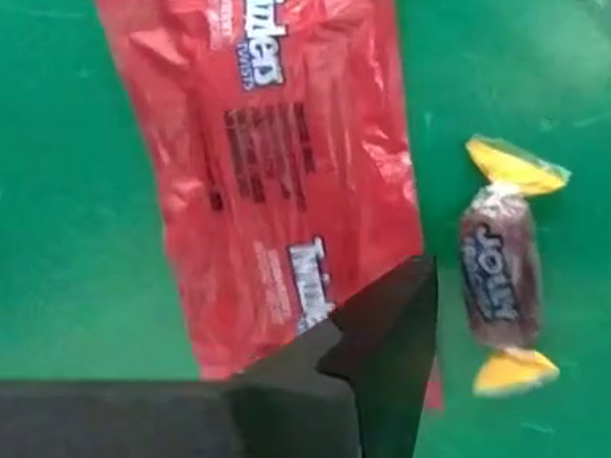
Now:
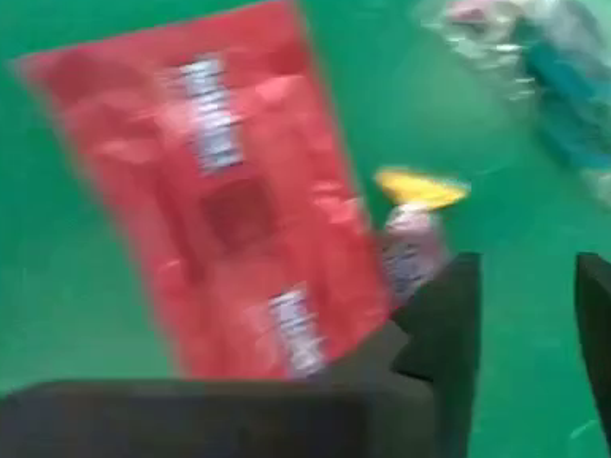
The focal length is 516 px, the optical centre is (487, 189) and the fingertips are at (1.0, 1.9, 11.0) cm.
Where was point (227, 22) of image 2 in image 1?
out of view
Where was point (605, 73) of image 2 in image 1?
out of view
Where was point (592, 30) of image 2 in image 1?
out of view
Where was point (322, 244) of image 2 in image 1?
[366, 198]
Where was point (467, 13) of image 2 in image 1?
out of view
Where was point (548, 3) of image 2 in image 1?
out of view
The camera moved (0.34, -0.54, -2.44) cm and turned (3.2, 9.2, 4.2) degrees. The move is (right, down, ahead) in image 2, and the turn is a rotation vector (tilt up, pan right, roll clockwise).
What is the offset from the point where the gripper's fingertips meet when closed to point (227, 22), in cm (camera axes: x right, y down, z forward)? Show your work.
Match in image 1: out of view, so can't triangulate
Depth ≈ 11.9 cm
Right of the camera = (x - centre x) × depth / focal length = (227 - 487) × 11.9 / 516 = -6.0 cm
Down from the camera = (y - centre y) × depth / focal length = (22 - 189) × 11.9 / 516 = -3.9 cm
From the fingertips = (right, down, depth) - fingertips = (-6.0, -3.9, 11.9) - (1.0, 1.9, 11.0) = (-7.0, -5.8, 0.9) cm
Would closing now pinch that exact spot? no
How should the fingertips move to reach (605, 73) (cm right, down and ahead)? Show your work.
Match in image 1: out of view, so can't triangulate
Depth ≈ 13.6 cm
Right of the camera = (x - centre x) × depth / focal length = (605 - 487) × 13.6 / 516 = 3.1 cm
Down from the camera = (y - centre y) × depth / focal length = (73 - 189) × 13.6 / 516 = -3.1 cm
From the fingertips = (right, down, depth) - fingertips = (3.1, -3.1, 13.6) - (1.0, 1.9, 11.0) = (2.1, -5.0, 2.6) cm
Would closing now pinch that exact spot? no
